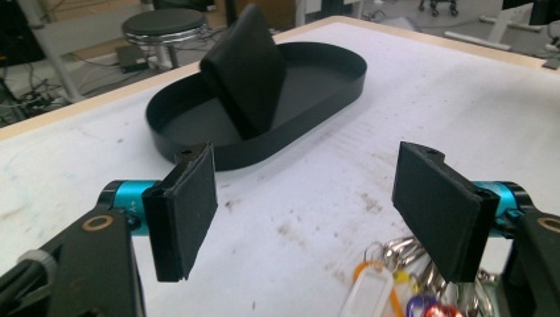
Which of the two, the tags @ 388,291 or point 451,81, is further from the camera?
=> I'd go with point 451,81.
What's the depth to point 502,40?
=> That's 240.2 cm.
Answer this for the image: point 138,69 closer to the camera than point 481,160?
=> No.
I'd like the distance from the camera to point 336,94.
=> That's 31.9 cm.
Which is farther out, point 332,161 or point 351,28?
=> Point 351,28, I'd say.
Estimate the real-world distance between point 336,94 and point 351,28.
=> Just about 36.3 cm.
